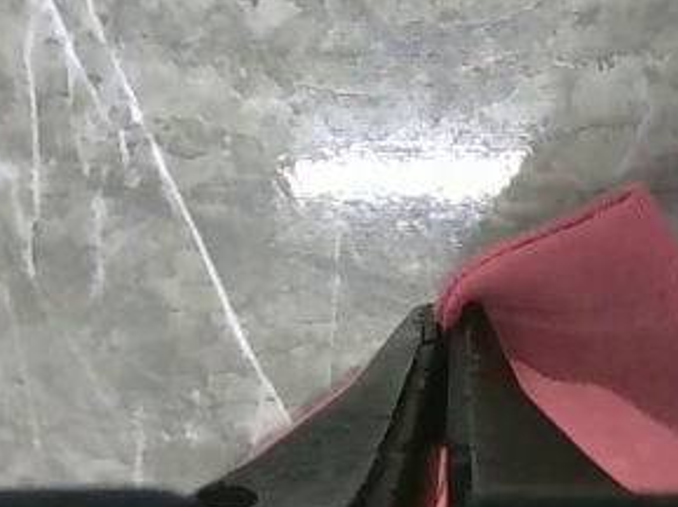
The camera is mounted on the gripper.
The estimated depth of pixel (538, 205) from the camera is 0.14 m.
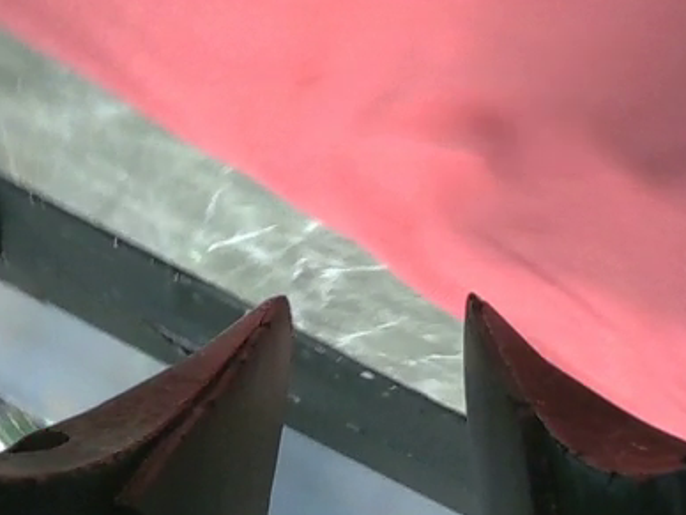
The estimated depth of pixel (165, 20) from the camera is 0.21 m.
